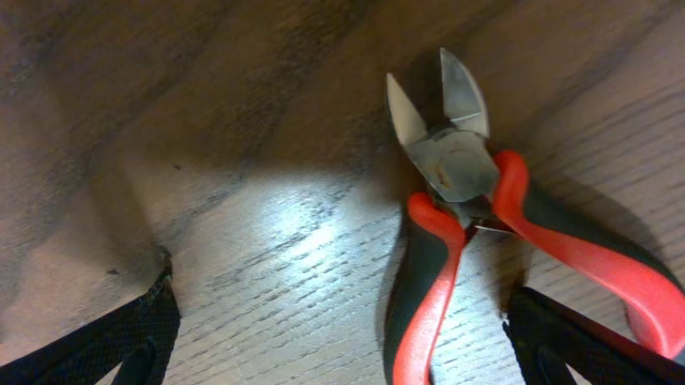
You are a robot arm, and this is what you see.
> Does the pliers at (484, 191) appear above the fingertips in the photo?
yes
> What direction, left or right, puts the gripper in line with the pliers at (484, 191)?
right
